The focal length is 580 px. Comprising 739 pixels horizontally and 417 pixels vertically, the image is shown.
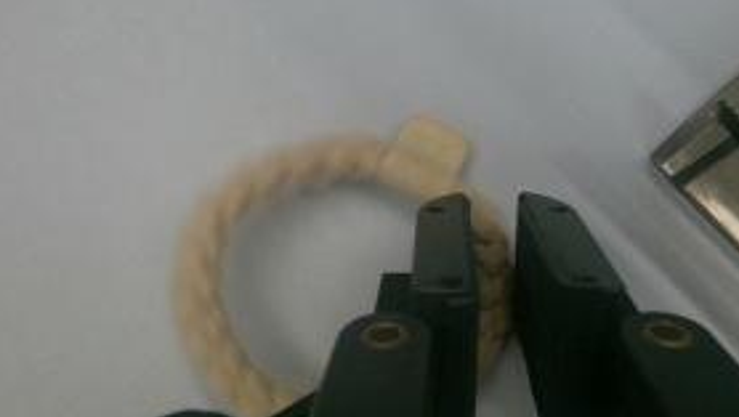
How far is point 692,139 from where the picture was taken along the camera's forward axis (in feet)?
0.366

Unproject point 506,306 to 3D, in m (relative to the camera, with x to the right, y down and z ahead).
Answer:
(0.022, 0.016, 0.091)

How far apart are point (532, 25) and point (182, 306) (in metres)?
0.091

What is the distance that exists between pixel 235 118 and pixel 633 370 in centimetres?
9.0

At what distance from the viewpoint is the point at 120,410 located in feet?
0.355

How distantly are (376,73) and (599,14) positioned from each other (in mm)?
50

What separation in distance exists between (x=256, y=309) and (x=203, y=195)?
0.99 inches

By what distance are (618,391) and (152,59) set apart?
10.9 cm

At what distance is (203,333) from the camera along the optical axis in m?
0.109

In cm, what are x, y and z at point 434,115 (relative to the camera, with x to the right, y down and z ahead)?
(1.4, -1.9, 11.8)

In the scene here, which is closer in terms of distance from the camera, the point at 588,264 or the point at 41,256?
the point at 588,264

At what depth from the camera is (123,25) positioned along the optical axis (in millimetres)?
128

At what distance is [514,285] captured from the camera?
9.0 centimetres

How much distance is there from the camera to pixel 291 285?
0.366 feet

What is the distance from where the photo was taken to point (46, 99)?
124 mm

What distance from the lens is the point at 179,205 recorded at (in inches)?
4.60

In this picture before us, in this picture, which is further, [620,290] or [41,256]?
[41,256]

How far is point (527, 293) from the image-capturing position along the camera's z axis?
81mm

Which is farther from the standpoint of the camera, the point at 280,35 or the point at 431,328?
the point at 280,35

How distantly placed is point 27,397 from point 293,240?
5.4 cm

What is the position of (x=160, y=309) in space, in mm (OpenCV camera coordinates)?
(-38, 19, 112)
